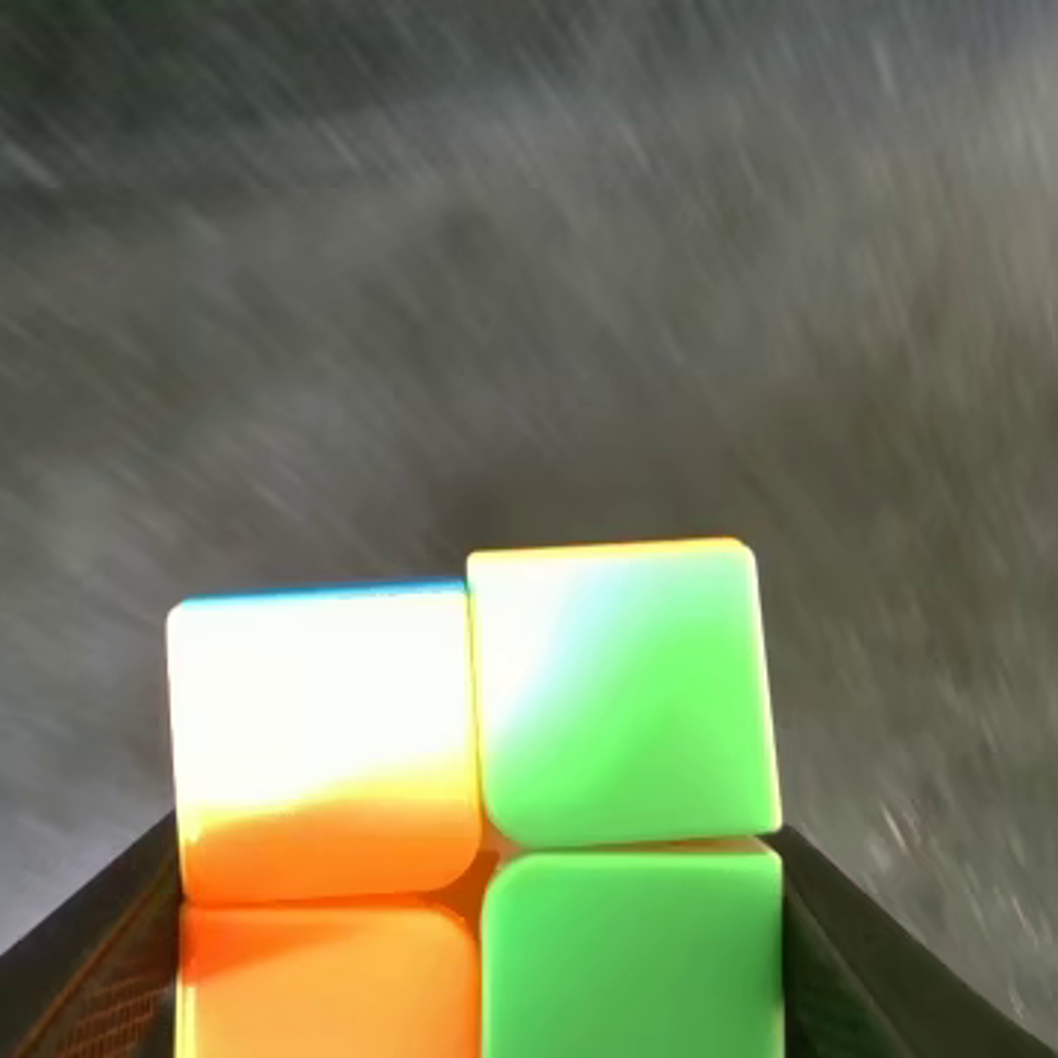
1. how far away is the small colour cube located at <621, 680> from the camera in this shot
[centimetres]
About 9.1 cm.
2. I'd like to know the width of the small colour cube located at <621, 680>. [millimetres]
roughly 27 mm
